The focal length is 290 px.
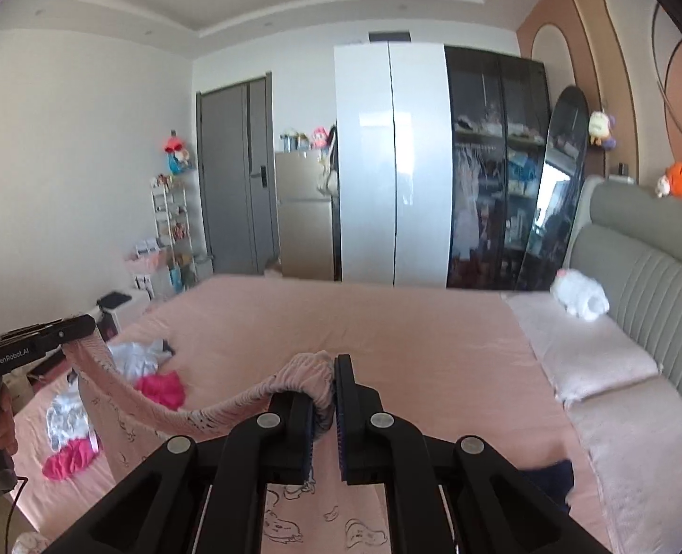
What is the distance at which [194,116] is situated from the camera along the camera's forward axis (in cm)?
236.2

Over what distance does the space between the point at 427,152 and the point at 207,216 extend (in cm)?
217.6

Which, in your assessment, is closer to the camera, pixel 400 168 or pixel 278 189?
pixel 400 168

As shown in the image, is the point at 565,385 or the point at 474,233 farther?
the point at 474,233

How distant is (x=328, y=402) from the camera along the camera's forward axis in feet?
0.327

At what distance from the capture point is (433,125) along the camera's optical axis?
163.1 centimetres

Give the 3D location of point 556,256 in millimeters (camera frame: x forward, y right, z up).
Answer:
(1656, 1523, 161)

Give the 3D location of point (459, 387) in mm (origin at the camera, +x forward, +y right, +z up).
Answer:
(647, 297, -272)

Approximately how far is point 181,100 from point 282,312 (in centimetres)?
257.5

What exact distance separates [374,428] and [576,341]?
3.199 feet

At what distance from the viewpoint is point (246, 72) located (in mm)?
2080

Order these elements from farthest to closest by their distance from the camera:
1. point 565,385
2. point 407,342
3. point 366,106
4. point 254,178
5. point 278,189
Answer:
point 254,178
point 278,189
point 366,106
point 407,342
point 565,385

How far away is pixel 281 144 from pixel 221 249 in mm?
1242

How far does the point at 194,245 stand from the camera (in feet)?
8.590

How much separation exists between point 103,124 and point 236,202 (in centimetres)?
149.0

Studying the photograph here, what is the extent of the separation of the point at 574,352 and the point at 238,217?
272.5 centimetres

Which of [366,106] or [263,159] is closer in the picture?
[366,106]

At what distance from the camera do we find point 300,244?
2.214 m

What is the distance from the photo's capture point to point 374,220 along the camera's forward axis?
1948 mm

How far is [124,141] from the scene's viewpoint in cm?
170.3

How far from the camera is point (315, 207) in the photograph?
6.789 ft

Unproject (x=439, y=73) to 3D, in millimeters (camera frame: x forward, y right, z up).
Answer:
(1490, 653, 1330)

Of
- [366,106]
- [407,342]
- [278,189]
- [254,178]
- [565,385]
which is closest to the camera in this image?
[565,385]
